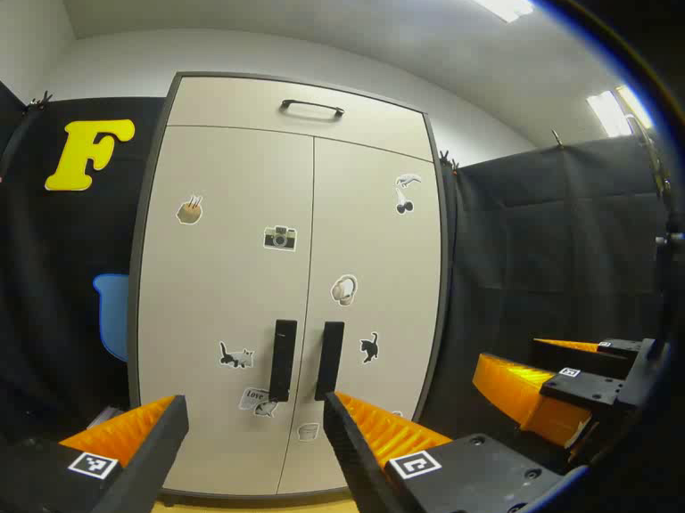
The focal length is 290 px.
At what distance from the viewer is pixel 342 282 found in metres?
0.464

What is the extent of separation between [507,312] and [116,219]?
111.5 cm

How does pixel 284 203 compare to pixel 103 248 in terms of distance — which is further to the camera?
pixel 103 248

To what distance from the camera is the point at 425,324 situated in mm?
526

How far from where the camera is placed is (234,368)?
37.9cm

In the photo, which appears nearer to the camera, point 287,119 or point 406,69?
point 287,119

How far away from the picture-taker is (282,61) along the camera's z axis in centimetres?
113.1

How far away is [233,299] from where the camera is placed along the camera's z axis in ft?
1.275

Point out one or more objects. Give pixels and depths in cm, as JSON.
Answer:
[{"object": "tall pale shoe cabinet", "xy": [240, 296], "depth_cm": 39.4}, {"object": "horizontal black handle", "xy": [313, 109], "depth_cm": 49.1}]

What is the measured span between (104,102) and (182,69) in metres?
0.407

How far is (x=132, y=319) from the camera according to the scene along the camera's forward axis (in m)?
0.325

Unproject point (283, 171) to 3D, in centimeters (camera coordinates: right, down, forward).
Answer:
(-9.0, -15.8, 44.5)

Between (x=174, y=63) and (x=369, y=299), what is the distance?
1287 millimetres

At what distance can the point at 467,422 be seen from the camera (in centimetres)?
61.6

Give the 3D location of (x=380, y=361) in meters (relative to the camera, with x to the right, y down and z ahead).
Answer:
(0.076, 0.207, 0.484)

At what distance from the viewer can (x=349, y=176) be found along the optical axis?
49.4 centimetres

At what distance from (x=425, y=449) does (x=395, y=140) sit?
598 mm

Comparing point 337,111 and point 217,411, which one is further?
point 337,111
